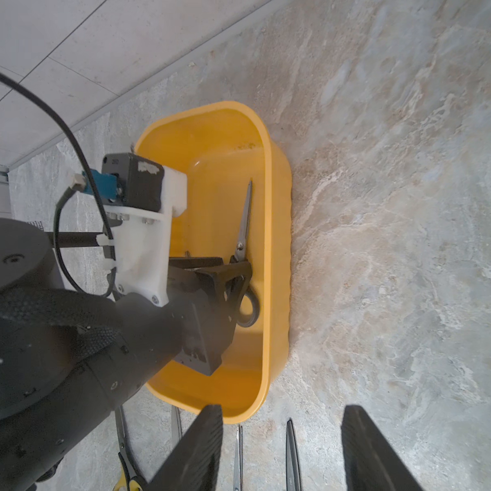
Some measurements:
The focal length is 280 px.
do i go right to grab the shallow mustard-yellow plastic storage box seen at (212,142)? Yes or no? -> no
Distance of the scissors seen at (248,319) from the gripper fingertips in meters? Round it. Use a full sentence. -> The distance from the fingertips to the scissors seen at (248,319) is 0.20 metres.
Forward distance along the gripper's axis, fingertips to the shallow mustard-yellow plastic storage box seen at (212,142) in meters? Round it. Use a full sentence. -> The forward distance from the fingertips along the approach axis to the shallow mustard-yellow plastic storage box seen at (212,142) is 0.25 metres.
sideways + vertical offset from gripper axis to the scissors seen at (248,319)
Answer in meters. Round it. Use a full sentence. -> The sideways and vertical offset from the gripper's axis to the scissors seen at (248,319) is 0.04 metres left and 0.10 metres down.
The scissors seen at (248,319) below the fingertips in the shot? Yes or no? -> No.
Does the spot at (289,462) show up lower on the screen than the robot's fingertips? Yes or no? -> Yes.
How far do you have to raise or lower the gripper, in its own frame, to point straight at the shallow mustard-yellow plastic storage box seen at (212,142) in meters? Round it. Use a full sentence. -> Relative to where the jaws point in the wrist view, the shallow mustard-yellow plastic storage box seen at (212,142) is 0.06 metres up.
